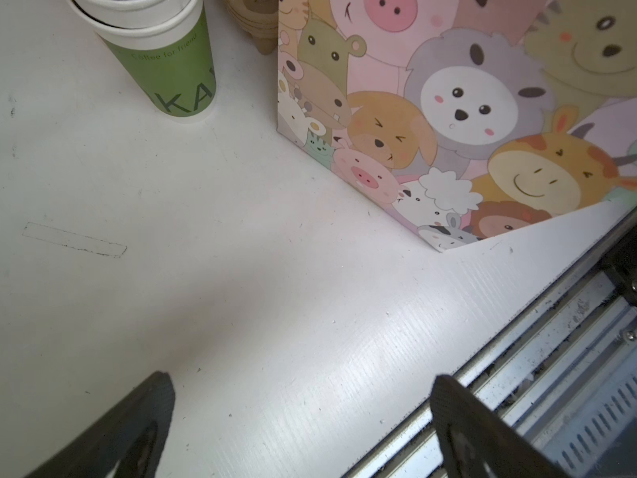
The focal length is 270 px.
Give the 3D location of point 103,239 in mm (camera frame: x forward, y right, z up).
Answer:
(233, -197, 0)

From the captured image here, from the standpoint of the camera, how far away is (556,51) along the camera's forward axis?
11.3 cm

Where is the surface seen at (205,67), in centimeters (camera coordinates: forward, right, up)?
(22.1, -9.6, 13.7)

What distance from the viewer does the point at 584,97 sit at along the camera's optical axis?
12.0 centimetres

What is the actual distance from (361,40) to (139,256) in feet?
0.78

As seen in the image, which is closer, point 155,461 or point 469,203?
point 155,461

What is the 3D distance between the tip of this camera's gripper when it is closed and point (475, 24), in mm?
159

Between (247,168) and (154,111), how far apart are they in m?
0.11

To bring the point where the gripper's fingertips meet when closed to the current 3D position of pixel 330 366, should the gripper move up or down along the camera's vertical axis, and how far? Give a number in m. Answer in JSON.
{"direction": "down", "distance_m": 0.057}

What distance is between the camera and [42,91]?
0.820ft

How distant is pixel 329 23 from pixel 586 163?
0.486 feet

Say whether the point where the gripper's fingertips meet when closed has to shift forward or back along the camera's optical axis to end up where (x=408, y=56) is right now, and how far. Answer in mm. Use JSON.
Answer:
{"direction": "forward", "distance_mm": 50}

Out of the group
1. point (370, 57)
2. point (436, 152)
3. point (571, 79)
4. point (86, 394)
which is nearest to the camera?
point (571, 79)

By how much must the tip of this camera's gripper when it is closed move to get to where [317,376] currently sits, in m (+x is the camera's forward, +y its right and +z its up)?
(0.146, 0.005, -0.064)

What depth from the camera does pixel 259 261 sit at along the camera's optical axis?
251 millimetres

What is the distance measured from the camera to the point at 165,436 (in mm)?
89

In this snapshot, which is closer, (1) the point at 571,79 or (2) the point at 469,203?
(1) the point at 571,79

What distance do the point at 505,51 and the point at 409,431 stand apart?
266 mm

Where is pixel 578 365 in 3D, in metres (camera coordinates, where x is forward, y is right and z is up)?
(0.278, 0.256, -0.117)

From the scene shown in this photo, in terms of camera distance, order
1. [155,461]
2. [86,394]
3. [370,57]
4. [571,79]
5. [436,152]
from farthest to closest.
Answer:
[86,394] → [436,152] → [370,57] → [571,79] → [155,461]

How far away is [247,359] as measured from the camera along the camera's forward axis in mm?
233

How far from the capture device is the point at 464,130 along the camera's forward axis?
159 mm

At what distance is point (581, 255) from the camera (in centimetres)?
30.8

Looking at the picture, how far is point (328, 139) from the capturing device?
0.751 ft

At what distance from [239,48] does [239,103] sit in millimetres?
66

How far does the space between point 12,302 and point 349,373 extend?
0.30 metres
